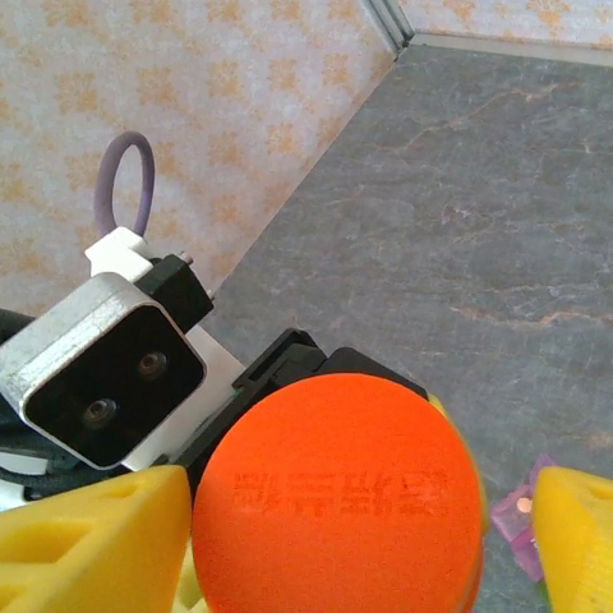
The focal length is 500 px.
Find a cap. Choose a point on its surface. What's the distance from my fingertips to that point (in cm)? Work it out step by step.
Where the fingertips would meet: pixel (363, 490), depth ≈ 9.3 cm
Cap: pixel (337, 505), depth ≈ 8.4 cm
Ahead = object depth - fingertip depth = 8.4 - 9.3 = -0.9 cm
Right of the fingertips ≈ -0.4 cm
Down from the fingertips ≈ -0.1 cm
Straight-line distance = sqrt(ahead^2 + right^2 + down^2) = sqrt((-0.9)^2 + (-0.4)^2 + (-0.1)^2) = 1.0 cm
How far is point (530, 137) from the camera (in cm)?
55.5
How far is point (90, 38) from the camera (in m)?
0.59
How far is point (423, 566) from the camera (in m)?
0.08
